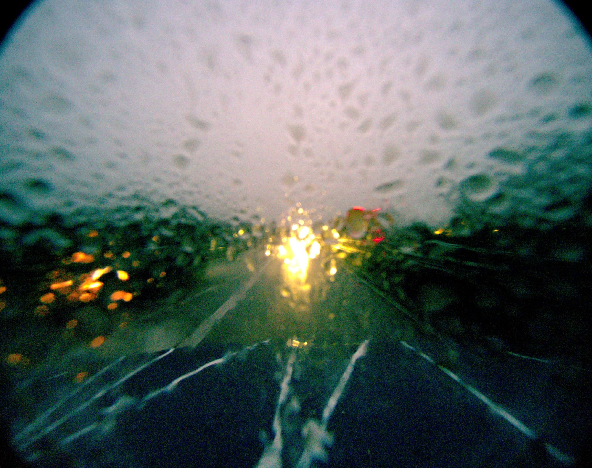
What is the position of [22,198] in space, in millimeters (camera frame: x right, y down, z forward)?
(-16619, -2319, 12581)

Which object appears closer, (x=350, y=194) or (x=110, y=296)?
(x=110, y=296)

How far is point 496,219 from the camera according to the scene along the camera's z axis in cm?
4088

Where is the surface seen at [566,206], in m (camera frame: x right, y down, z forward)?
(31.26, -3.43, 24.15)

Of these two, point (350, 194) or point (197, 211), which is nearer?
point (350, 194)

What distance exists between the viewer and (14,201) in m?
11.9

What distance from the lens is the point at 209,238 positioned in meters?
24.4

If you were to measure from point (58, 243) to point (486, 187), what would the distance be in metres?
60.6

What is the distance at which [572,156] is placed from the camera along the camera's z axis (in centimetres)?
2297

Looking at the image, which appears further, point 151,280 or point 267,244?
point 267,244

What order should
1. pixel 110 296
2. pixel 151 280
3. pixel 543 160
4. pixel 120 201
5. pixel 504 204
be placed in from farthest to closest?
pixel 504 204, pixel 543 160, pixel 120 201, pixel 151 280, pixel 110 296

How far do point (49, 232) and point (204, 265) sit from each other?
26.2ft

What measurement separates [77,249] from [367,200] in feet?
67.5

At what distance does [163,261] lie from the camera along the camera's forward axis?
7039 mm

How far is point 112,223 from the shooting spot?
13.6 meters

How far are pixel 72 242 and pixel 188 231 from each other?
1151cm

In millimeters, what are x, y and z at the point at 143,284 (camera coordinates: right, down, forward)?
(-4371, 1358, 5906)

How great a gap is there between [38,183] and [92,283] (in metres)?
14.6

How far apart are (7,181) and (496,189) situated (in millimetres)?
69105

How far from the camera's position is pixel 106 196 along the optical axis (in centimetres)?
1467

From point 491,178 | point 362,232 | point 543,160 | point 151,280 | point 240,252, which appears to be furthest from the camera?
point 491,178

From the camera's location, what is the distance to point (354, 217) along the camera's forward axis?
21.4 m

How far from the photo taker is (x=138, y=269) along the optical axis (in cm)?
591
